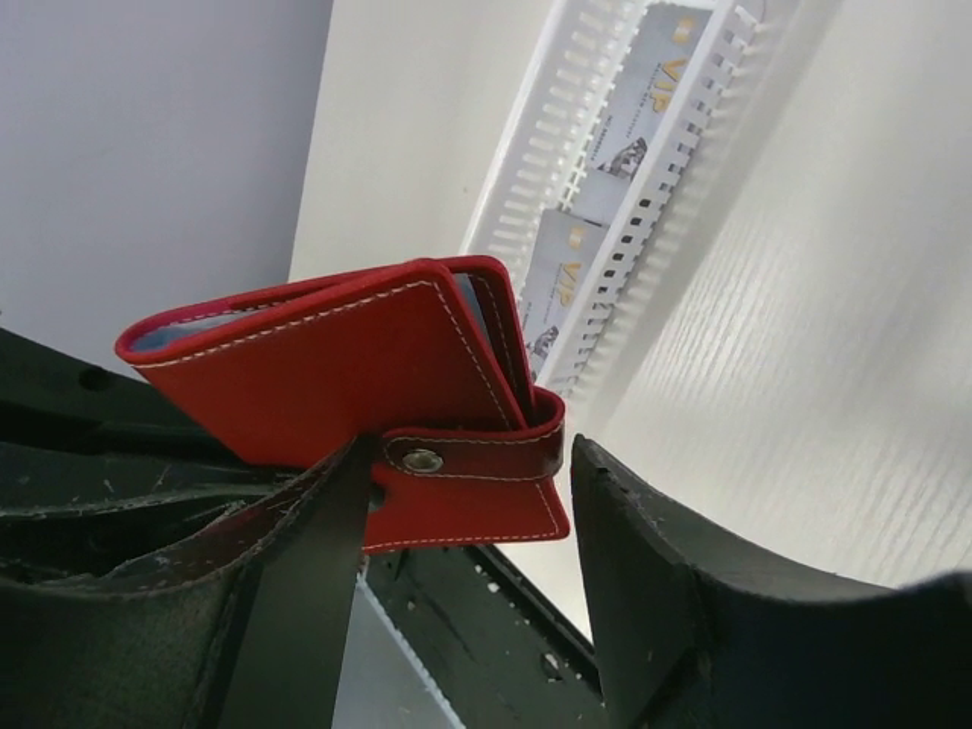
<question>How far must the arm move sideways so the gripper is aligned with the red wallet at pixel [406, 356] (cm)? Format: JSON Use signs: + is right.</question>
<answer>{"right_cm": -1.2}</answer>
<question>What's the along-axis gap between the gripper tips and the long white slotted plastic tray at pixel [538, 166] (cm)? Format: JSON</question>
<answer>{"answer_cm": 24.0}</answer>
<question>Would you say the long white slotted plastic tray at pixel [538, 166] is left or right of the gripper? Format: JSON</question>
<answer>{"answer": "right"}</answer>
